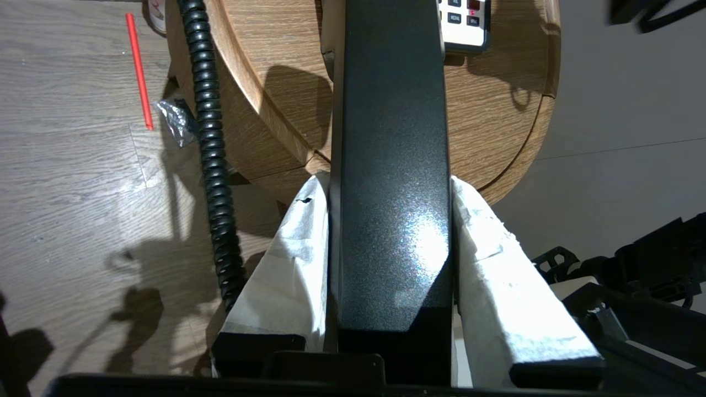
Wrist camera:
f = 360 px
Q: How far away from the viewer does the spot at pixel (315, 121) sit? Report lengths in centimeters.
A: roughly 29.2 cm
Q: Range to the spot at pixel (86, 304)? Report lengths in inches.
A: roughly 29.1 in
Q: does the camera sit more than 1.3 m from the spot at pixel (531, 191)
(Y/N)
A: N
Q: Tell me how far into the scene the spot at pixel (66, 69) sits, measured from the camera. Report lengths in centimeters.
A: roughly 74.9 cm
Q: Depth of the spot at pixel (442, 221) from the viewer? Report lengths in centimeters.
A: roughly 9.7 cm
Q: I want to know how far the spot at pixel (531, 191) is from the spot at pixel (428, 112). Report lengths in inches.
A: roughly 39.2 in
